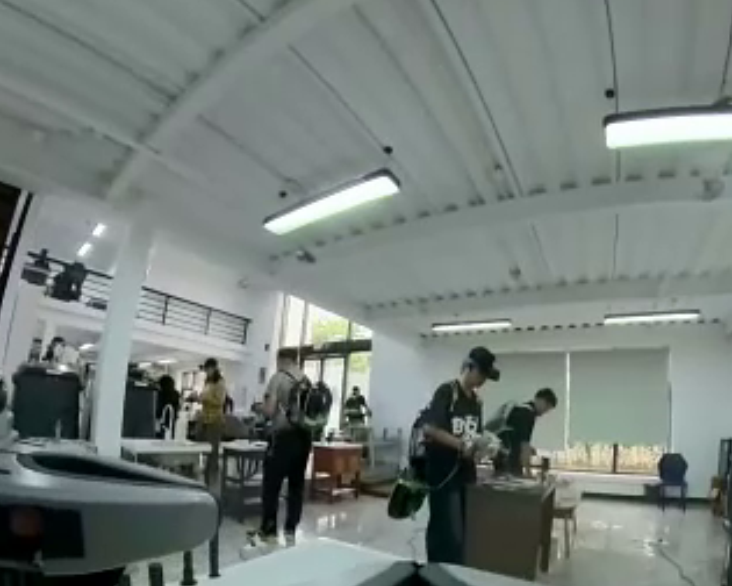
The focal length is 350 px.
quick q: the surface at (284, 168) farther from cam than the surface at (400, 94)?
yes
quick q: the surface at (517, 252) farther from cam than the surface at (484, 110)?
yes
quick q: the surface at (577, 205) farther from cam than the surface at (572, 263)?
no
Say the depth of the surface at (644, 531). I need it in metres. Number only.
2.37
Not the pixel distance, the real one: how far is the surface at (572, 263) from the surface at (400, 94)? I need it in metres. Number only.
2.55
